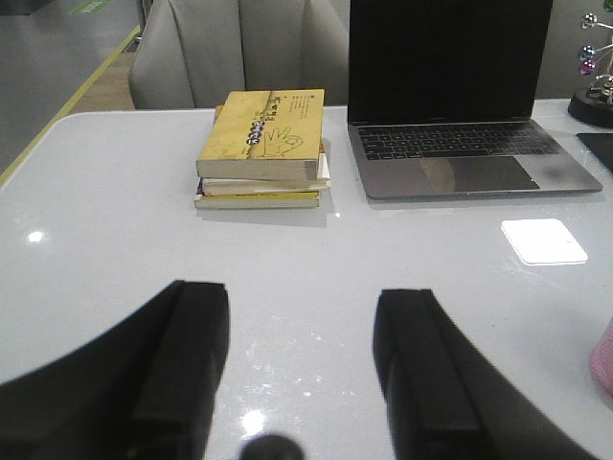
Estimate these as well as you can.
* **depth at the spot at pixel (153, 84):** 0.948 m.
* **the spot at pixel (486, 394) range from camera:** 0.077 m.
* **3D distance between the spot at pixel (288, 318) and the spot at pixel (94, 404):** 0.379 m.
* **the spot at pixel (288, 318) depth:** 0.438 m.
